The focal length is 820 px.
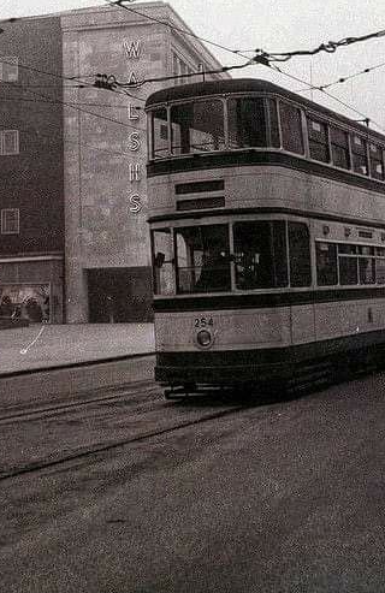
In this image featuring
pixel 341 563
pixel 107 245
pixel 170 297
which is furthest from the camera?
pixel 107 245

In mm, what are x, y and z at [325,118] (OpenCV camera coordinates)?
(2189, -2933, 13482)

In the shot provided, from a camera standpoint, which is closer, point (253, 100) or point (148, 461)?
point (148, 461)

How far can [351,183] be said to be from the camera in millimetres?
14294

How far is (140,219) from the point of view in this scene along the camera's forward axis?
41682mm

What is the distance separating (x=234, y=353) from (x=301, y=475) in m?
4.81

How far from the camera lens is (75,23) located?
42.6m

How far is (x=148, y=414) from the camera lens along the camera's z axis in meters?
10.6

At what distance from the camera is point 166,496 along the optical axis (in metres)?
6.07

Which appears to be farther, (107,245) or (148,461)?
(107,245)

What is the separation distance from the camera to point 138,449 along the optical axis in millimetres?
8044

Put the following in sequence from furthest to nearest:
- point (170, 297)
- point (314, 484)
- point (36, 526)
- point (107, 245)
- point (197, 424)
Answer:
point (107, 245), point (170, 297), point (197, 424), point (314, 484), point (36, 526)

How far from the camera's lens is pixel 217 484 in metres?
6.42

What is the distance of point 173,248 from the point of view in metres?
11.6

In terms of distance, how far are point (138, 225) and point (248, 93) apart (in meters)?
30.2

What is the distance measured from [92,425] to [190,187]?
3.72 metres

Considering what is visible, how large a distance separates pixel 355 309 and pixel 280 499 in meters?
8.73

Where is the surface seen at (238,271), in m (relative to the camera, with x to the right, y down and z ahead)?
(0.65, -0.35, 11.47)

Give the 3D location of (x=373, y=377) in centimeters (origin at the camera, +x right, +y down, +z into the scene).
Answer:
(323, 144, 1464)

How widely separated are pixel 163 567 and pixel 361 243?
10842 mm

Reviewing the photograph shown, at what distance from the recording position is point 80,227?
141ft

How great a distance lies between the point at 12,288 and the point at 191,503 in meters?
38.7

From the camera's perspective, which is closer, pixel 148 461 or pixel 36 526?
pixel 36 526
